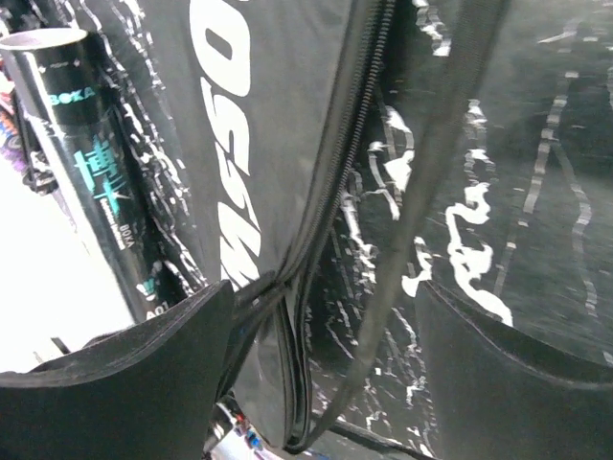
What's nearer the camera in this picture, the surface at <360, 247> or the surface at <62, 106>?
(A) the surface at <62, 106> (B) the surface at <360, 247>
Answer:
(B) the surface at <360, 247>
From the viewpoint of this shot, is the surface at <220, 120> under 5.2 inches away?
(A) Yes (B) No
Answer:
(B) No
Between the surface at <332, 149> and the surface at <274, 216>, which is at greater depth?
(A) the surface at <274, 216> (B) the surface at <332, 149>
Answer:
(A) the surface at <274, 216>
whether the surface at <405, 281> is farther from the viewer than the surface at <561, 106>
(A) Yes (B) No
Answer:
(A) Yes
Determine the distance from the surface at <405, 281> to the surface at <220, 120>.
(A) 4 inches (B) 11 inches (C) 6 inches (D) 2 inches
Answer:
(C) 6 inches
